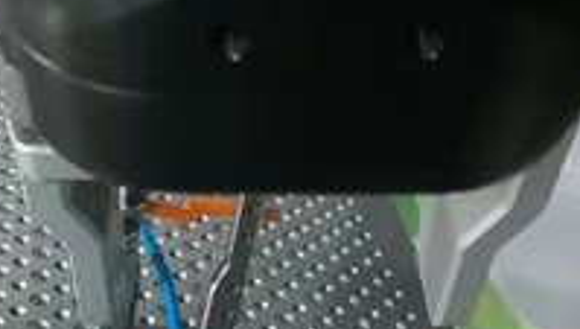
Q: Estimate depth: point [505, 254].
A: roughly 22.0 inches
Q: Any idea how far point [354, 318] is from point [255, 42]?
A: roughly 15.0 inches
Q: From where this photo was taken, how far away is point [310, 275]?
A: roughly 18.8 inches
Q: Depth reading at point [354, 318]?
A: roughly 17.7 inches
